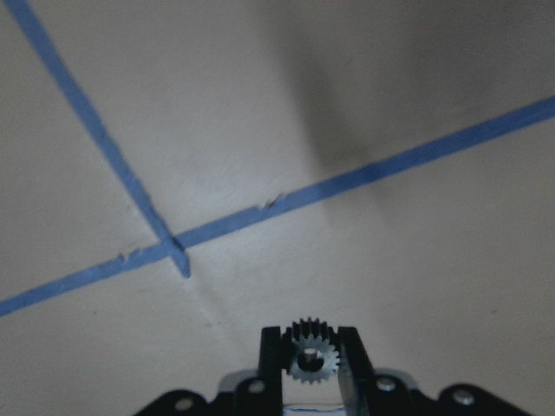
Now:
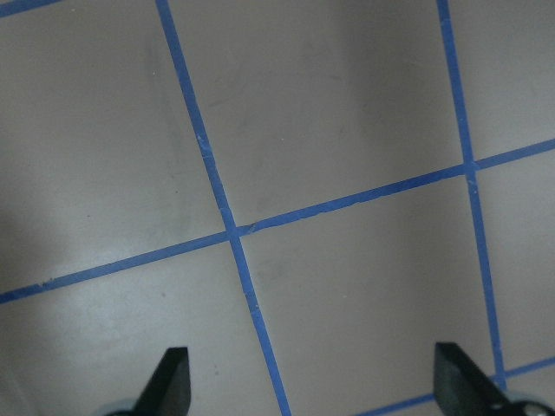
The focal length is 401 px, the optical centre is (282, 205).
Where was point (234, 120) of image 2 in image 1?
out of view
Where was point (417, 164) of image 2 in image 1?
out of view
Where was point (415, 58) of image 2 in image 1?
out of view
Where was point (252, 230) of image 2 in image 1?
out of view
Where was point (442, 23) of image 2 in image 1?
out of view
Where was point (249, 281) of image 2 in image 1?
out of view
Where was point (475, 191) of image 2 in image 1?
out of view
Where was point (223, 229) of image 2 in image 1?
out of view
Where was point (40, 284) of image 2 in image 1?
[263, 203]
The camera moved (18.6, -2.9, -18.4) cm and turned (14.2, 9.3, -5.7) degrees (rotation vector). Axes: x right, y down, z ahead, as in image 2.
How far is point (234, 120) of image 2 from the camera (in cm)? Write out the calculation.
Same point in image 1: out of view, so can't triangulate
Estimated depth ≈ 36.4 cm
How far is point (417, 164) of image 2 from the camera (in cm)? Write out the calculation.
Same point in image 1: out of view, so can't triangulate
Estimated depth ≈ 38.7 cm
